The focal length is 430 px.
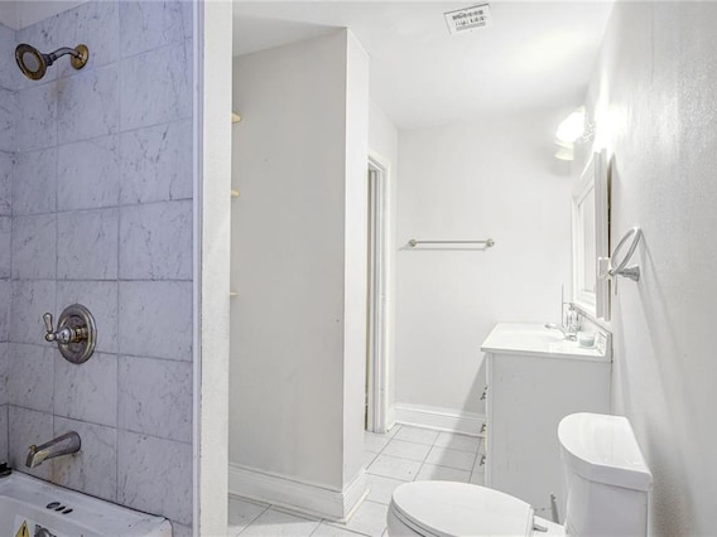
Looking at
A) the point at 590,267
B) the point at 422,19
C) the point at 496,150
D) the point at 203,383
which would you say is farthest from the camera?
the point at 496,150

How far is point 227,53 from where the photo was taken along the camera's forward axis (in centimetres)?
119

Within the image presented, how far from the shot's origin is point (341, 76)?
2.09 metres

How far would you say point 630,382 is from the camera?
1488mm

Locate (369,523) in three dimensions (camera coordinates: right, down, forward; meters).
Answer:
(0.05, 1.22, 2.04)

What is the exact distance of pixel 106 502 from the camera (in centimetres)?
120

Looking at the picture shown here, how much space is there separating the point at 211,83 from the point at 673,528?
160cm

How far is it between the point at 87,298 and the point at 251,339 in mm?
1091

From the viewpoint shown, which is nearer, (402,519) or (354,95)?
(402,519)

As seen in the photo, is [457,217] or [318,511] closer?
[318,511]

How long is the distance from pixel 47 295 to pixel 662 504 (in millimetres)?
1863

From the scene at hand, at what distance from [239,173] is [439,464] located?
6.96ft

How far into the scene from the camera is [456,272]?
10.9ft

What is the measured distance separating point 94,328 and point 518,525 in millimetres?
1308

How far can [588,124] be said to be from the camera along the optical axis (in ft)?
8.35

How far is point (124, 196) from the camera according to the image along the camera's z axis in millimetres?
1211

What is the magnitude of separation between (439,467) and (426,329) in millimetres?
1054

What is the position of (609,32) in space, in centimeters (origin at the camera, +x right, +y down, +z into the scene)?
(113, -107, 199)

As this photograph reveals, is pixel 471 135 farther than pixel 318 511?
Yes

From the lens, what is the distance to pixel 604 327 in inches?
79.3

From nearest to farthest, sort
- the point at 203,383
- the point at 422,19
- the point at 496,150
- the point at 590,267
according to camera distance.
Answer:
1. the point at 203,383
2. the point at 422,19
3. the point at 590,267
4. the point at 496,150

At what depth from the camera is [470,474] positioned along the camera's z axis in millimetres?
2538

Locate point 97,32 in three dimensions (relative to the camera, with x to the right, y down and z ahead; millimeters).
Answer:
(-795, -721, 1269)
